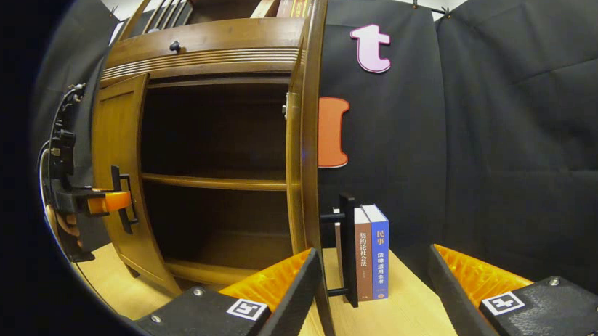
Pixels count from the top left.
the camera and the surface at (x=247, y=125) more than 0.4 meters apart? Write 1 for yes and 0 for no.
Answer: 1
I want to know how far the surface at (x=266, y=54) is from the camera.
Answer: about 0.413 meters
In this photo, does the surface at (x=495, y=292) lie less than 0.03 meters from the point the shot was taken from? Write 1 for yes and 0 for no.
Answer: 0
